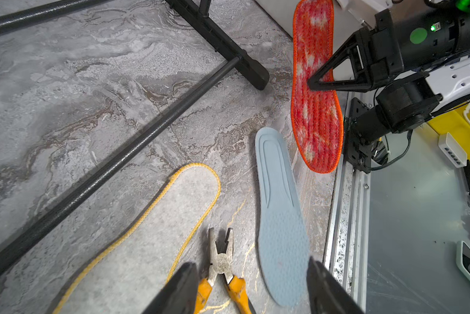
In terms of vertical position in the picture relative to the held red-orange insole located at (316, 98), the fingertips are further down.
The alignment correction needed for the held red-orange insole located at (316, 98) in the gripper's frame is 3.5 in to the right and 1.2 in up.
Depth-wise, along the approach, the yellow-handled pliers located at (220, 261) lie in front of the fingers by 3.7 in.
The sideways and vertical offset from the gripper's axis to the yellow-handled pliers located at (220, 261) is 1.5 in to the left and 4.5 in down.
